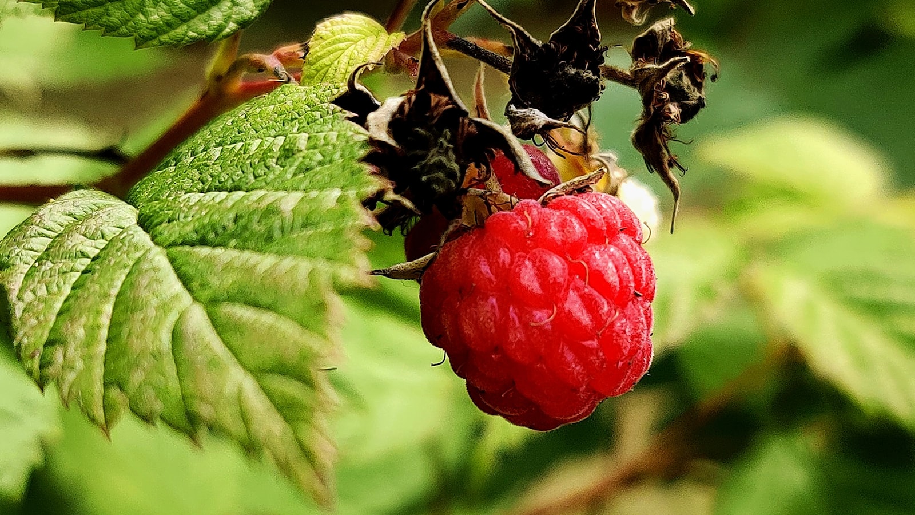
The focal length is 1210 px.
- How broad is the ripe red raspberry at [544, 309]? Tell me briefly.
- Roughly 18mm.
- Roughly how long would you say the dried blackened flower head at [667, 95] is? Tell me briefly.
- 17mm or so.
